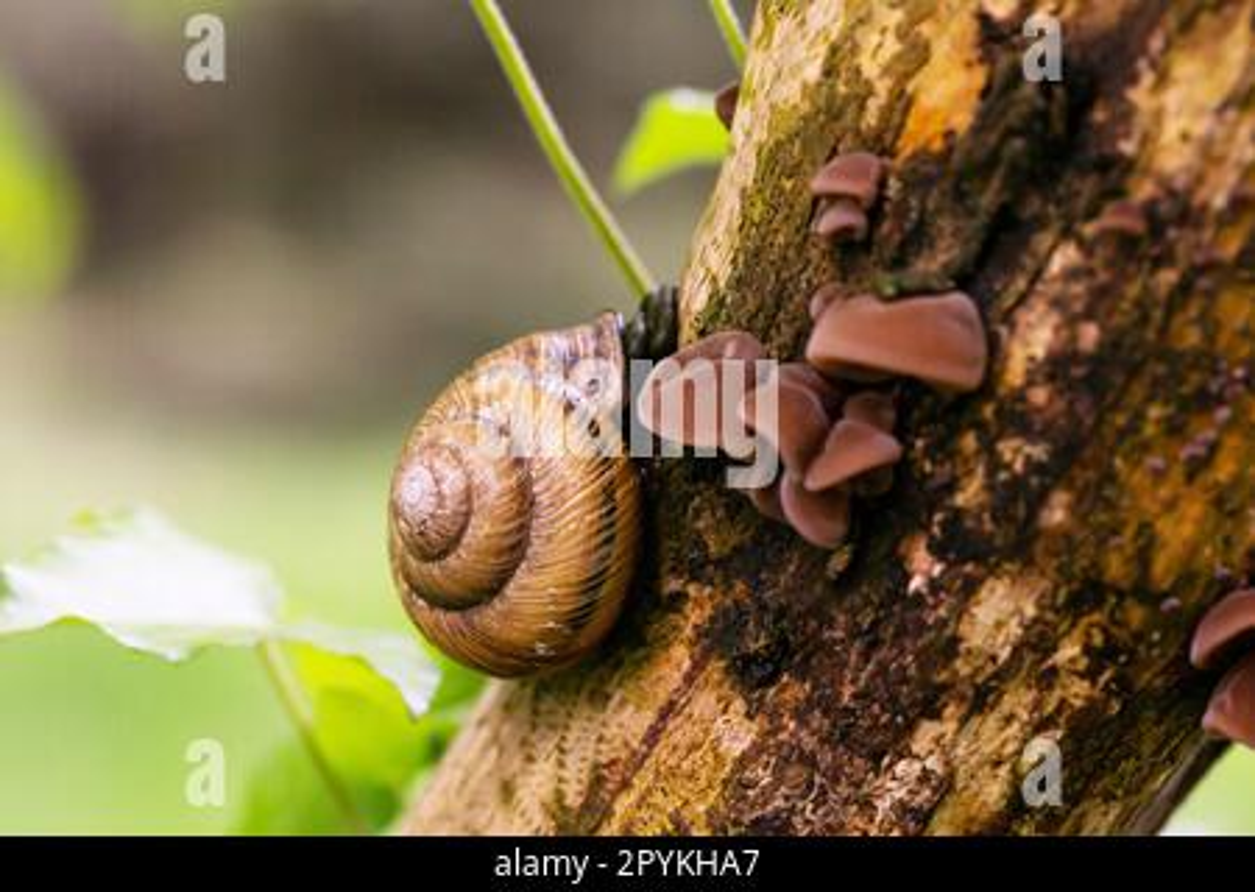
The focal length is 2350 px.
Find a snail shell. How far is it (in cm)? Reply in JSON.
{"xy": [520, 505], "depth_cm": 25.7}
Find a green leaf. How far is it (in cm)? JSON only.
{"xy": [350, 751], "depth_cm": 31.4}
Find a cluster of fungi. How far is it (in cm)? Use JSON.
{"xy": [829, 377], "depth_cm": 23.0}
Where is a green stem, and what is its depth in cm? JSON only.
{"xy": [308, 731], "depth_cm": 31.1}
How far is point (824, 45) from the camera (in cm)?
23.5
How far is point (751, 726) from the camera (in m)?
0.241
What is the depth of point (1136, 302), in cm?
21.7
